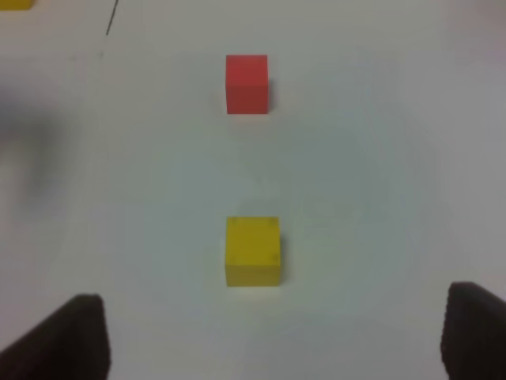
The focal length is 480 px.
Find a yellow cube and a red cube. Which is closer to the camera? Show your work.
Yellow cube: at (251, 250), depth: about 34.6 cm
Red cube: at (247, 83), depth: about 43.9 cm
Comparison: 34.6 < 43.9
Answer: yellow cube
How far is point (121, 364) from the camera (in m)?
0.335
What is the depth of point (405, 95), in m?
0.495
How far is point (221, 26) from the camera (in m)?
0.555
